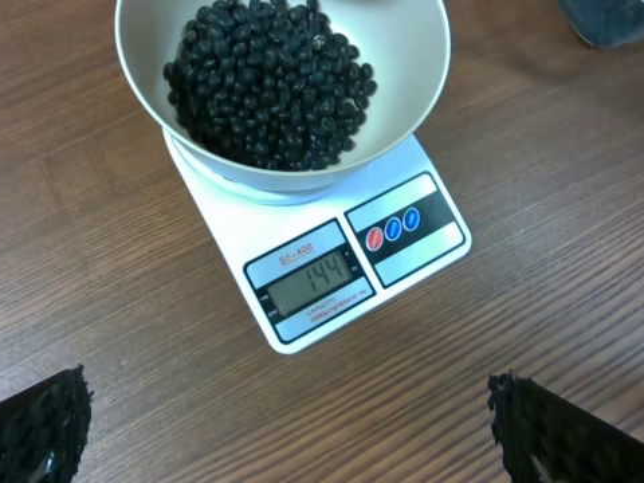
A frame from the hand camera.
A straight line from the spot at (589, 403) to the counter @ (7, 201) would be 41.0 cm long.
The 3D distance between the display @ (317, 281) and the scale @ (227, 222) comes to 6.7 cm.
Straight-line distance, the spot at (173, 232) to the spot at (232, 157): 7.2 cm.
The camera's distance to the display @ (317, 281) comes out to 27.2 cm.
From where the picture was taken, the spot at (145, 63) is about 22.6 cm away.
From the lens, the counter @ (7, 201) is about 27.5 cm away.
